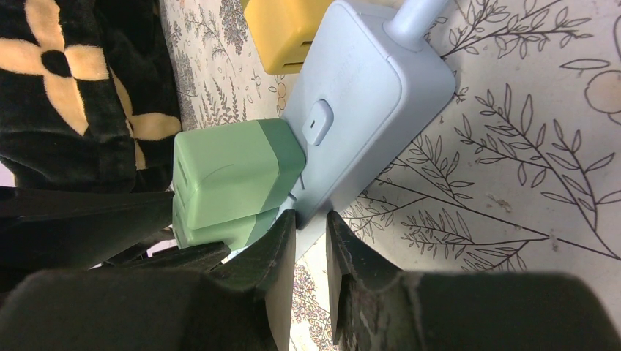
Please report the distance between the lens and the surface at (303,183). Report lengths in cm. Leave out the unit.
13.4
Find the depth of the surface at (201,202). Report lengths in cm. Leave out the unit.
11.5
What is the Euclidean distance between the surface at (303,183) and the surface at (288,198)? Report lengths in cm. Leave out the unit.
1.6
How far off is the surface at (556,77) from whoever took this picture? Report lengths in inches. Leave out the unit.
3.1
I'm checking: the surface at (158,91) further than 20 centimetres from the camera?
Yes.
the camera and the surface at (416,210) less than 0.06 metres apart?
No.
